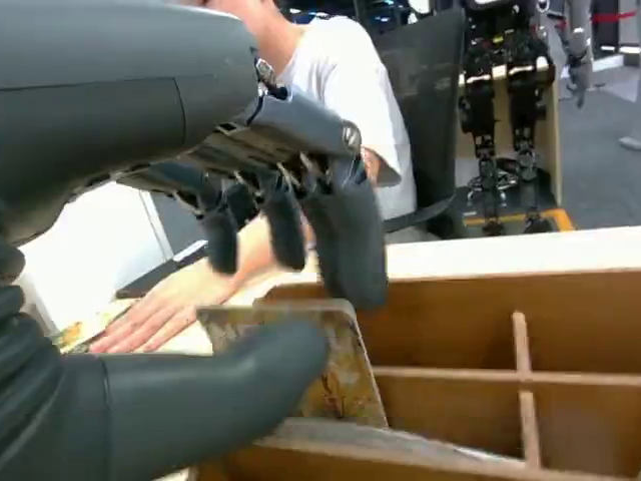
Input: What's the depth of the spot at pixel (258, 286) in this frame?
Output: 49.1 centimetres
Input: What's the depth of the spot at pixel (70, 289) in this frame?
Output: 49.8 centimetres
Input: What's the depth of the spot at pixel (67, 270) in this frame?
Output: 49.8 centimetres
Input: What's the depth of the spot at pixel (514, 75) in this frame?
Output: 176.4 centimetres
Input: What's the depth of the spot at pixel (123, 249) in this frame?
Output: 56.8 centimetres
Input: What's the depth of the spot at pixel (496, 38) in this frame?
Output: 177.0 centimetres
